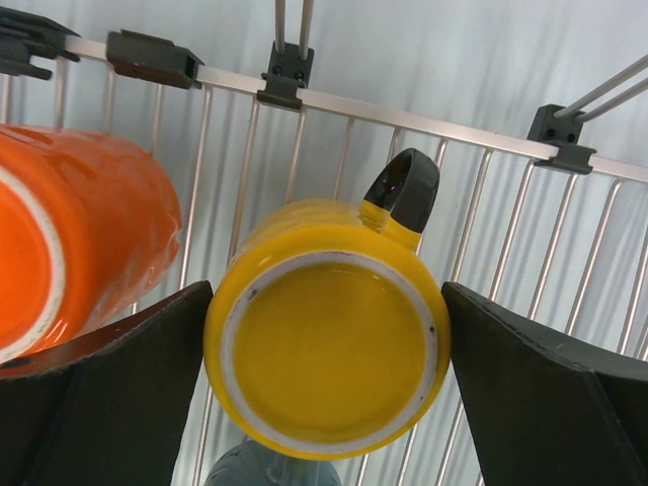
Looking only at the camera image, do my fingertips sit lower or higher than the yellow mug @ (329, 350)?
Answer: In the camera image, the fingertips appear higher than the yellow mug @ (329, 350).
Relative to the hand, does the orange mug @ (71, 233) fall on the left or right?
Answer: The answer is left.
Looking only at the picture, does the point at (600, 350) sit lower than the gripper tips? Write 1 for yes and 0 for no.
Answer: 1.
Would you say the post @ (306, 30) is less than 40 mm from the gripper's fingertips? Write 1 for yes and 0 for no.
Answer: 0
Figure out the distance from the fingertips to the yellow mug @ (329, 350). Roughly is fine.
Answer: Something like 3 cm.
